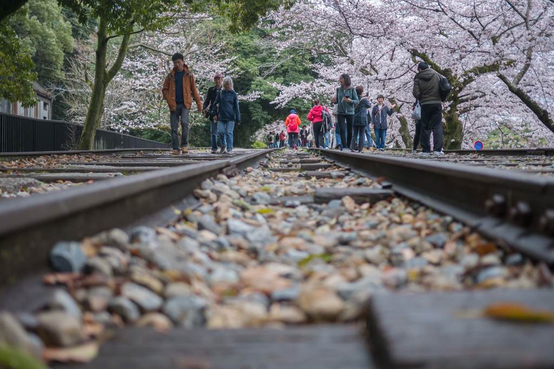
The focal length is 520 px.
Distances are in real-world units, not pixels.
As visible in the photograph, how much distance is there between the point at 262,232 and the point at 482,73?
19.3m

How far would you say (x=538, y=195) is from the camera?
6.30 feet

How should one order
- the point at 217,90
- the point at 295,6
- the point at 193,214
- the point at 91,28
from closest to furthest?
the point at 193,214
the point at 217,90
the point at 295,6
the point at 91,28

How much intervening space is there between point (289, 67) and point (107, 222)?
4057 centimetres

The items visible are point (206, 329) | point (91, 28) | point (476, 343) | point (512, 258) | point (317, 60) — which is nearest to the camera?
point (476, 343)

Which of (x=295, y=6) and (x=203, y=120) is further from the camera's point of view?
(x=203, y=120)

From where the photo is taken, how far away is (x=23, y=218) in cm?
139

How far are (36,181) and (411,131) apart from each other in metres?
34.5

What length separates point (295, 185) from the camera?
4.77m

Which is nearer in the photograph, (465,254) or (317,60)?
(465,254)

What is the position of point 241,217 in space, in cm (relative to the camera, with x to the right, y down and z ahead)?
(-21, 20, 304)

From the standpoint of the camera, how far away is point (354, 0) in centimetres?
2216

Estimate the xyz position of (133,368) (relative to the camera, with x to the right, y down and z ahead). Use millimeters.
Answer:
(-306, 392, 1102)

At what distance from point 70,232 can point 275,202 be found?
6.56ft

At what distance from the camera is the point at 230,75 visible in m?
38.5

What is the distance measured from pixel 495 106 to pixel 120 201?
27.1m

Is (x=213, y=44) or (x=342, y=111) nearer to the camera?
(x=342, y=111)

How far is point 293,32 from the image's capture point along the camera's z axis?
29.7m

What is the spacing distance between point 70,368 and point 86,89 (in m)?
33.6

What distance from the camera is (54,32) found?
29391mm

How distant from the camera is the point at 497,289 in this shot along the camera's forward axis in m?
1.28

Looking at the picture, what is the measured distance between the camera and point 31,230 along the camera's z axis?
1.47m

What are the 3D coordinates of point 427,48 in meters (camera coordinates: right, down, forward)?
(6.09, -5.52, 20.92)
